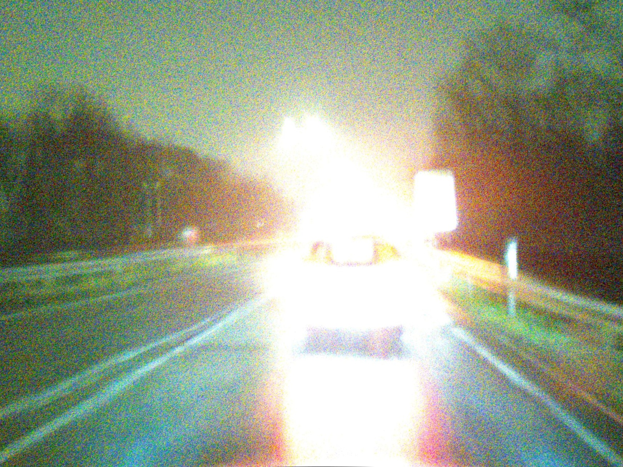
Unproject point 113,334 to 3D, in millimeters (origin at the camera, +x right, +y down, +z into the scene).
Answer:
(-2978, 1451, 9473)

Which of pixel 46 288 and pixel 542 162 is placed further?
pixel 542 162

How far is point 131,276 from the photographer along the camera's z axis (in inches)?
771

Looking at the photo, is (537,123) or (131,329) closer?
(131,329)

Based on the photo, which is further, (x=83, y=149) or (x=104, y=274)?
(x=83, y=149)

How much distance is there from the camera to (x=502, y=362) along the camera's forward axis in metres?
7.47

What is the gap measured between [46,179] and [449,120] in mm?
27369

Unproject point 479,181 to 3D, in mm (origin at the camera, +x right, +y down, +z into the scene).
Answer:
(10511, -3126, 39329)

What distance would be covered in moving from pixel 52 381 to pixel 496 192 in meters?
35.6

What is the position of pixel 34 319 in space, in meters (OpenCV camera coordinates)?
(-4.95, 1.47, 11.29)

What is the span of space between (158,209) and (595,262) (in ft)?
132

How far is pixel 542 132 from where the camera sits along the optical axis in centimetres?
2113

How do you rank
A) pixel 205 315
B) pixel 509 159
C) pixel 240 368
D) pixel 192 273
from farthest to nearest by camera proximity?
1. pixel 509 159
2. pixel 192 273
3. pixel 205 315
4. pixel 240 368

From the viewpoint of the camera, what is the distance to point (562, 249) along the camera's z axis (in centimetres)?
1702

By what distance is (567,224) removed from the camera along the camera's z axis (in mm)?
17266

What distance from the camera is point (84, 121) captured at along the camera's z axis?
44525mm

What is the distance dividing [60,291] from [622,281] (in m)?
13.0

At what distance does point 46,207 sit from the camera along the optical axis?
41.8 metres

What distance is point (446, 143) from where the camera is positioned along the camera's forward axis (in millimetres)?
39528

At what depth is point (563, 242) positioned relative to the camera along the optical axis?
1698cm

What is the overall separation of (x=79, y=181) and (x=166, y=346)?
3840 cm

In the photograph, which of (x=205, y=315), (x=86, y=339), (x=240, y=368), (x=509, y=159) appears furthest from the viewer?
(x=509, y=159)

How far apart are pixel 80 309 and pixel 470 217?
30.7m
